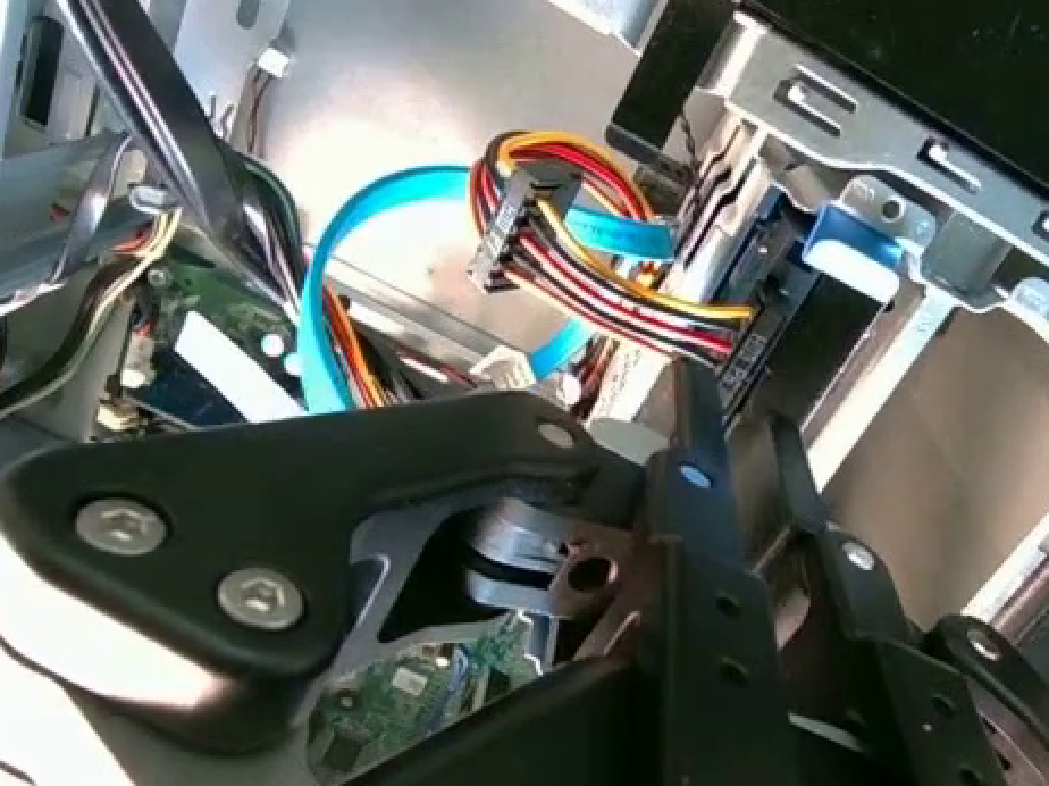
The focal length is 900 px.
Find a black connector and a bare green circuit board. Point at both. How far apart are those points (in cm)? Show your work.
Black connector: pixel (539, 180), depth ≈ 15.4 cm
Bare green circuit board: pixel (378, 712), depth ≈ 39.3 cm
Difference across the image ≈ 18.1 cm
Depth difference = 39.3 − 15.4 = 23.9 cm
Total distance = √(difference across the image² + depth difference²) = √(18.1² + 23.9²) = 30.0 cm
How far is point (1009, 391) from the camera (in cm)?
24.0
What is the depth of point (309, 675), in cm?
6.9
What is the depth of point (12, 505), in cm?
6.7
